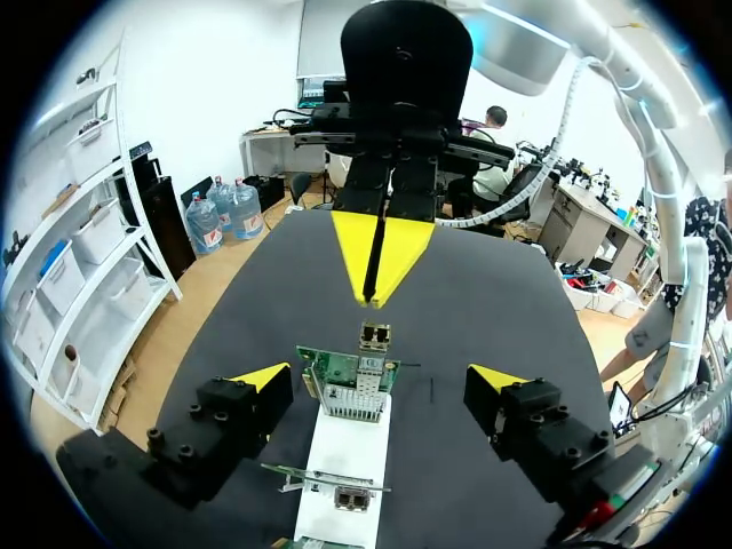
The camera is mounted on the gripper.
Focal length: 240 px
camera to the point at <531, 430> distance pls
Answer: Looks like 4.9 cm.
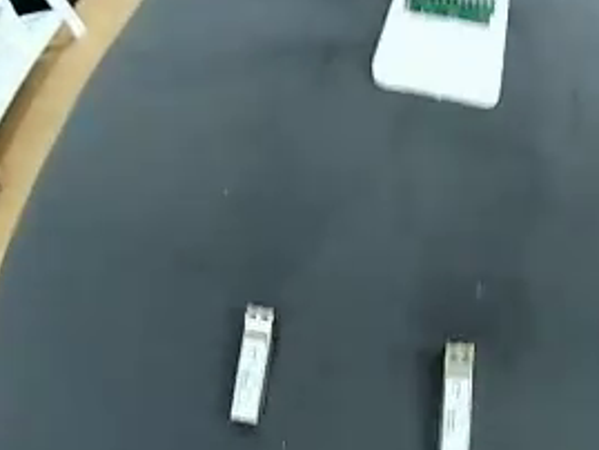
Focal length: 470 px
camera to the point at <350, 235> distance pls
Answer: Looks like 25.0 cm.
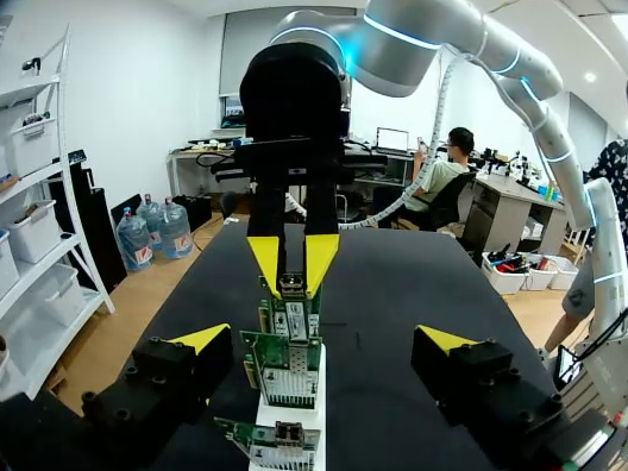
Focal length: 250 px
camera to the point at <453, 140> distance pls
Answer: Looks like 148.3 cm.
